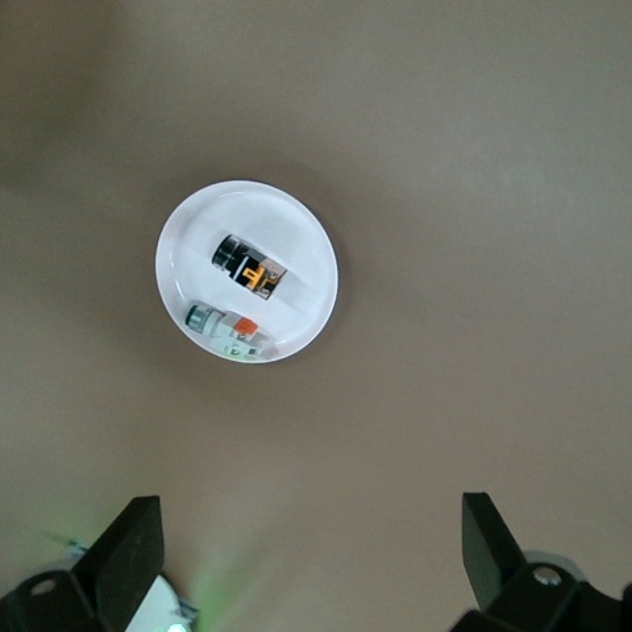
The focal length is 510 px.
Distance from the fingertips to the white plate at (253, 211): thirty-seven centimetres.
